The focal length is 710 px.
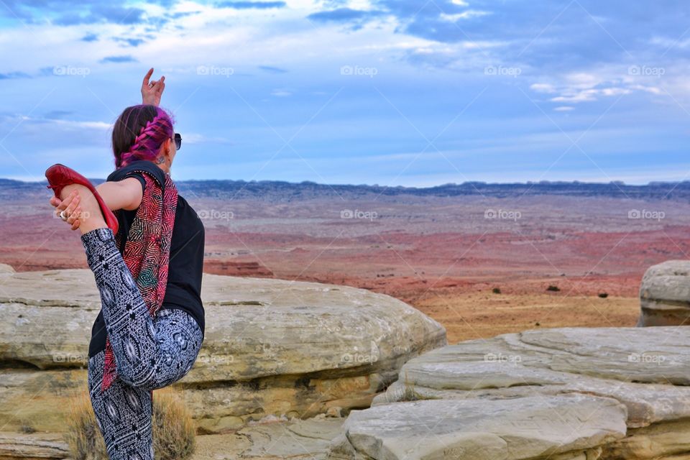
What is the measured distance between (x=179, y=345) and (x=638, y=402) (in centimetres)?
412

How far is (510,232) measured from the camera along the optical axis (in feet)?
118

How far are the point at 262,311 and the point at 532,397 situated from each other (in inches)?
115

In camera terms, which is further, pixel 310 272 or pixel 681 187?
pixel 681 187

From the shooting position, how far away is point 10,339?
21.6 feet

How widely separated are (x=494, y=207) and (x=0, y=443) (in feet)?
134

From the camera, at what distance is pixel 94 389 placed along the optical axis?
2867 millimetres

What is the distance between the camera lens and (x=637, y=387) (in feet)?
19.0

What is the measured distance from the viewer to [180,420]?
6.07 m

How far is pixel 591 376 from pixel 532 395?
0.81m

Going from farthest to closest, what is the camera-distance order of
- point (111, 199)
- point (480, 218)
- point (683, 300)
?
point (480, 218) > point (683, 300) > point (111, 199)

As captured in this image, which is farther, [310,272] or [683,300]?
[310,272]

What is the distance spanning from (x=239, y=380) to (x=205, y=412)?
16.7 inches

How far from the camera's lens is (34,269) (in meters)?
21.1

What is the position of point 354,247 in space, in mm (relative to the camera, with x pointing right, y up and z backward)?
(410, -744, -29906)

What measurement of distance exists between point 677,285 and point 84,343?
8.21 metres

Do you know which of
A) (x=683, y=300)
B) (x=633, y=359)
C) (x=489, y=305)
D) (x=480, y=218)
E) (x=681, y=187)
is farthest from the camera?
(x=681, y=187)

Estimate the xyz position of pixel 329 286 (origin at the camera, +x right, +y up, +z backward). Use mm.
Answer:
(-189, -689, -8641)

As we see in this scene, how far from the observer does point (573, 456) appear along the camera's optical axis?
16.4 ft

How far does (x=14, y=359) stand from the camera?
264 inches

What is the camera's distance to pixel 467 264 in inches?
1055

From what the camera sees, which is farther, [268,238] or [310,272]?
[268,238]

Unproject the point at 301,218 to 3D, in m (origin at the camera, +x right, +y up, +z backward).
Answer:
(-2.21, 0.56, -35.88)
